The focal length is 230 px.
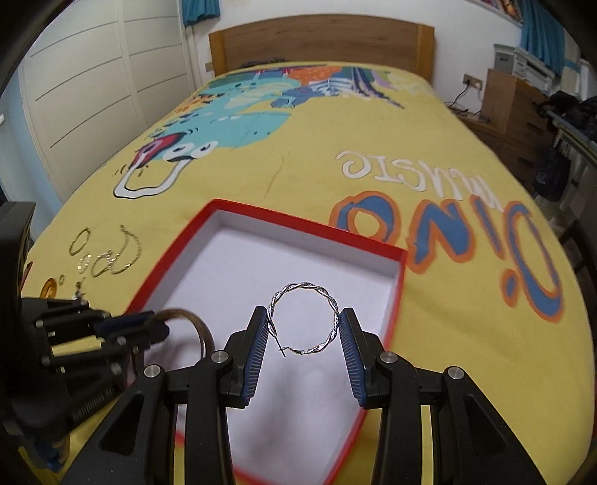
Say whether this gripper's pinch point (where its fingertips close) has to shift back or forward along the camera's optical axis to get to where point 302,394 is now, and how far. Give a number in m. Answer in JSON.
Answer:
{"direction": "forward", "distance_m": 0.021}

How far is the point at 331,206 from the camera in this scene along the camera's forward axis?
271 mm

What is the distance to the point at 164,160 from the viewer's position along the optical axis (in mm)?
423

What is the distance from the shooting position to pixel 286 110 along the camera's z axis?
580mm

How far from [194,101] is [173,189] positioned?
3.087 ft

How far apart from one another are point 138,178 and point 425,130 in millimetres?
712

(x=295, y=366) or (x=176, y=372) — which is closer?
(x=176, y=372)

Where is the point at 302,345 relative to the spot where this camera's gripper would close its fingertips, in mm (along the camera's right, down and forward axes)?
(-2, 36, 44)

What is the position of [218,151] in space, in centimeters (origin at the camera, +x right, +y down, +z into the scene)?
(-17.0, -20.5, 40.2)

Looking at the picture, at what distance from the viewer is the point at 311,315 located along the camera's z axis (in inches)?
7.45

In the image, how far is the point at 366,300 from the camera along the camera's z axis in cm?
19.4

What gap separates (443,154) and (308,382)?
18.78 inches

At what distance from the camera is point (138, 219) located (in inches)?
11.80

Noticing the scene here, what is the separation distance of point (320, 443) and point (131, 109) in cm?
168.5

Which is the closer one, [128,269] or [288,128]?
[128,269]

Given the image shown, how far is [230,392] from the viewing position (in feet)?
0.209

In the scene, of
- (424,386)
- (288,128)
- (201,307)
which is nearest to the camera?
(424,386)

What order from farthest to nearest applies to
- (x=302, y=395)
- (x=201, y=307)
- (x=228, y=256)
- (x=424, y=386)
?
(x=228, y=256) > (x=201, y=307) > (x=302, y=395) > (x=424, y=386)

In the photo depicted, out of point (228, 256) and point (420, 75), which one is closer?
point (228, 256)

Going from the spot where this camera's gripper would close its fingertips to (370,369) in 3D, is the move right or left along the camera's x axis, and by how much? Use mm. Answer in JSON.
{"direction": "right", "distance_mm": 23}

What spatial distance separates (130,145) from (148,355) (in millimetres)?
885

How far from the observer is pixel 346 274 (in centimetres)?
21.1

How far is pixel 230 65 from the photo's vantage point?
47.63 inches

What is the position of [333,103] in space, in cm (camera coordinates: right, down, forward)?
(9.4, -48.4, 61.7)

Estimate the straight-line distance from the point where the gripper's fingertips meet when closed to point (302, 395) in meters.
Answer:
0.072

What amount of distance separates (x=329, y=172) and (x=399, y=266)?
192 mm

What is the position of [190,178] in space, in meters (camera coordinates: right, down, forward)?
(-0.194, -0.130, 0.345)
